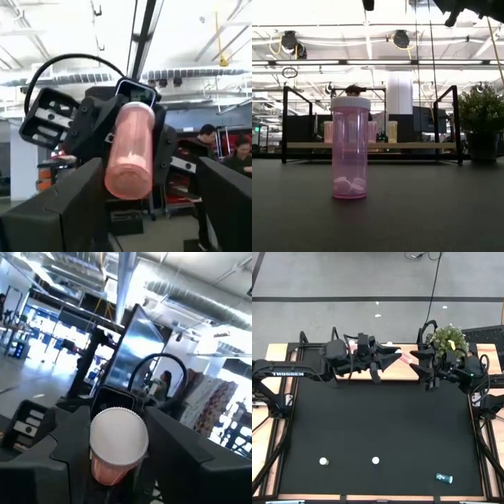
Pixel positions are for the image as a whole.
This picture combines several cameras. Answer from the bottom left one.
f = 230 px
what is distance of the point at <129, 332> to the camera 3.3 feet.
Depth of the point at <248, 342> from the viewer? 15.3 feet.
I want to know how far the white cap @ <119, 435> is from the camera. 0.3 feet.
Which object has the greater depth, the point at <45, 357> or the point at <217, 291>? The point at <45, 357>.
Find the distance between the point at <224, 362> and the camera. 16.7 feet.
